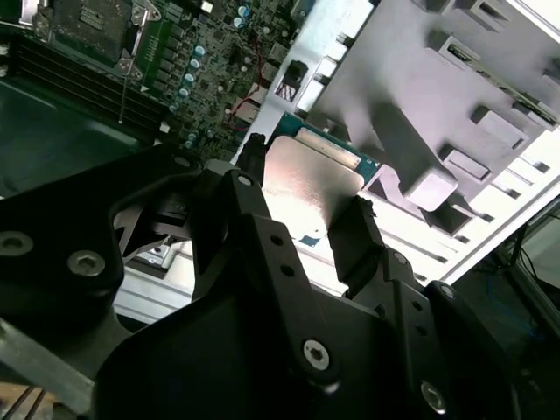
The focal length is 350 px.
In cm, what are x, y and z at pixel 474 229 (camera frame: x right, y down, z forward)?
(24.8, 2.7, 43.5)

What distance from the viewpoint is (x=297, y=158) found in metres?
0.139

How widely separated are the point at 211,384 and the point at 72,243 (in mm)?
36

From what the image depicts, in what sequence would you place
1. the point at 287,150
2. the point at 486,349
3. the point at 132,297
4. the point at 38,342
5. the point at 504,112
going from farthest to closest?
1. the point at 132,297
2. the point at 504,112
3. the point at 287,150
4. the point at 486,349
5. the point at 38,342

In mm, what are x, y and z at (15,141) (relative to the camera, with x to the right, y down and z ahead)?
(-209, -53, 273)

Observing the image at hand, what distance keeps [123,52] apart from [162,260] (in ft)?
0.633

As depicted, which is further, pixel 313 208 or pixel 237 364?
pixel 313 208

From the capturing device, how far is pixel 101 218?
73mm

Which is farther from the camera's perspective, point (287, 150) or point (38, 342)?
point (287, 150)

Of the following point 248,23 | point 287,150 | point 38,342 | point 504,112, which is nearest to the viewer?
point 38,342

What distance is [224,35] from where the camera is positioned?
29.7cm

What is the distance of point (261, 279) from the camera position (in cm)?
7.5

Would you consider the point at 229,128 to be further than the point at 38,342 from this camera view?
Yes

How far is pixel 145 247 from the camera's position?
10.1cm

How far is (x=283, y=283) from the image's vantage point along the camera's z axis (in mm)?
73

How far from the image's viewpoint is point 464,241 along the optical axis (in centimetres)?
44.8

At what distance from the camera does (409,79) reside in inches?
12.94

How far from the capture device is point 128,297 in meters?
0.514

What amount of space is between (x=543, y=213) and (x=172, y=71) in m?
1.399

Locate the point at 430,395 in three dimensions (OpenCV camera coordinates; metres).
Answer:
(0.029, 0.036, 0.066)

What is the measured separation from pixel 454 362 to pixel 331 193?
3.05 inches

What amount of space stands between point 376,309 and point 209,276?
0.047 metres

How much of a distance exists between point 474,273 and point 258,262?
70.44 inches
